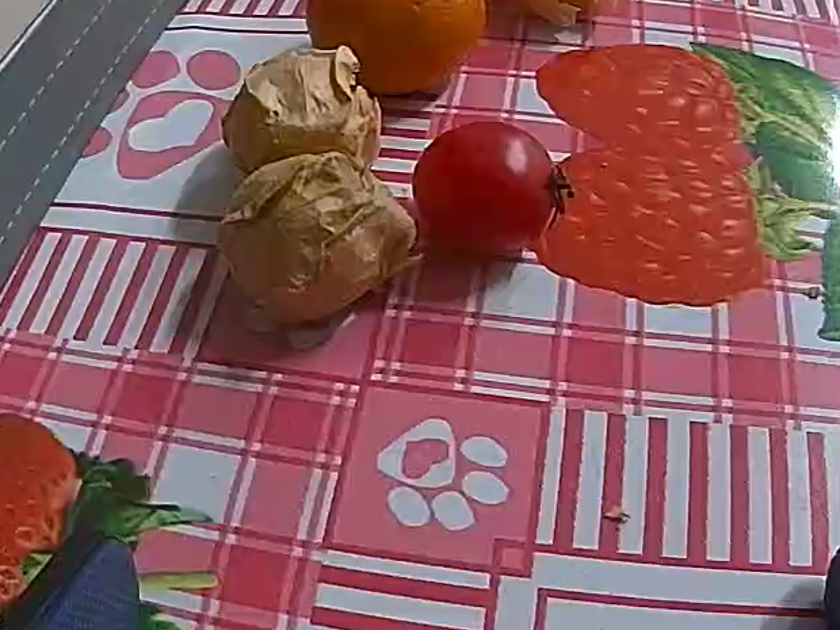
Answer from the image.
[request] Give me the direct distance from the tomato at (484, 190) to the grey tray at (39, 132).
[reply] 8.9 cm
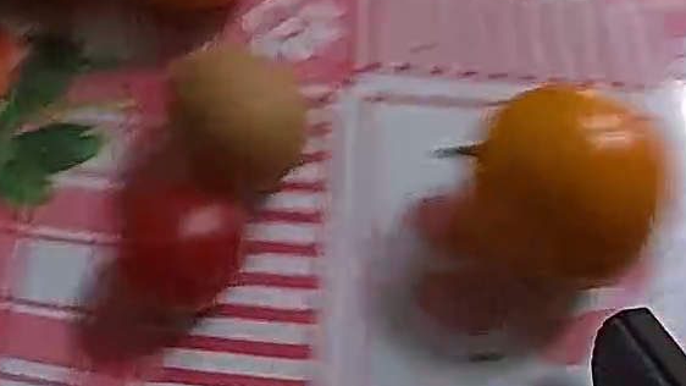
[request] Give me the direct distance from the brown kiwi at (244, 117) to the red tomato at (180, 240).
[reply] 2.3 cm
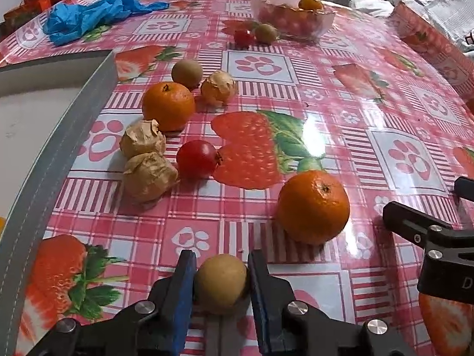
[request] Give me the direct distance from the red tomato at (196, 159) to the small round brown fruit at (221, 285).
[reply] 7.5 cm
